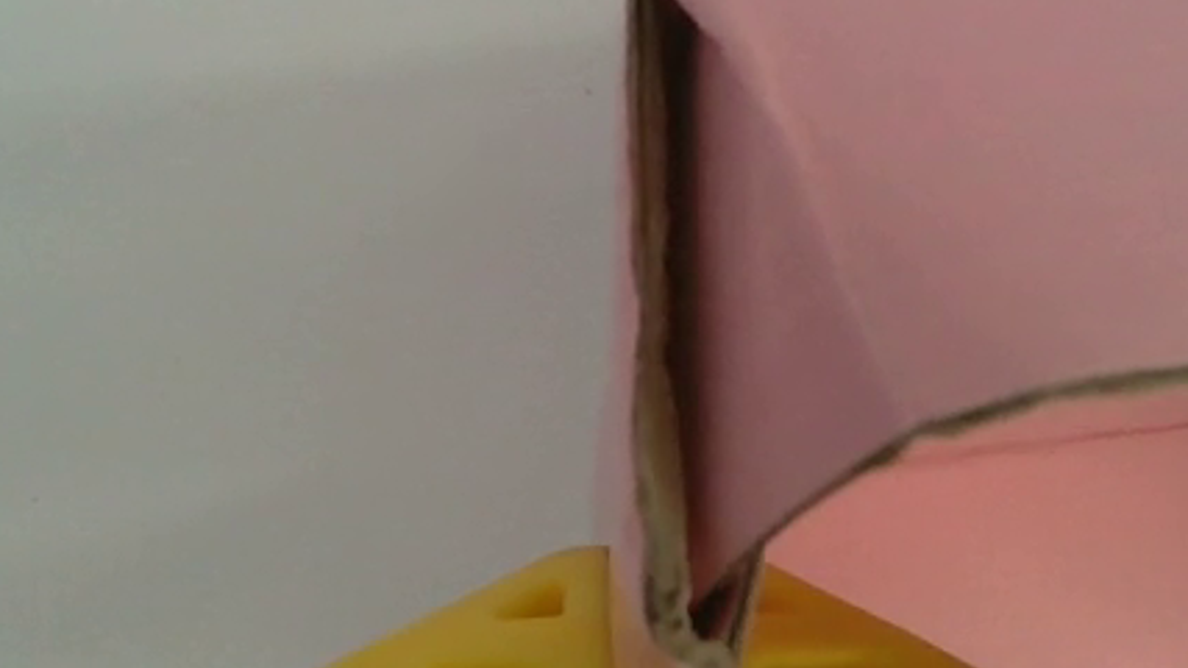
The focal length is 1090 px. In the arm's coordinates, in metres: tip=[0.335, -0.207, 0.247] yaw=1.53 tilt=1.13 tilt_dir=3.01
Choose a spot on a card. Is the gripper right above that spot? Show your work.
Card: pixel (1103, 179)
Where the gripper would land: (666, 610)
Error right in the picture ≈ 0.016 m
Error up in the picture ≈ 0.009 m
Picture right, in the arm's axes = (cos(yaw), sin(yaw)) = (cos(1.53), sin(1.53)) = (0.041, 0.999)
Picture up, in the arm's axes = (-sin(yaw), cos(yaw)) = (-0.999, 0.041)
Move = error right × picture right + error up × picture up = 0.016 × (0.041, 0.999) + 0.009 × (-0.999, 0.041) = (-0.008, 0.016) m
New position = tip + move = (0.335, -0.207) + (-0.008, 0.016) = (0.327, -0.191) m
Distance to move = √((-0.008)² + 0.016²) = 0.018 m
Lined up (within 0.02 m)? 0.018 < 0.02, so yes
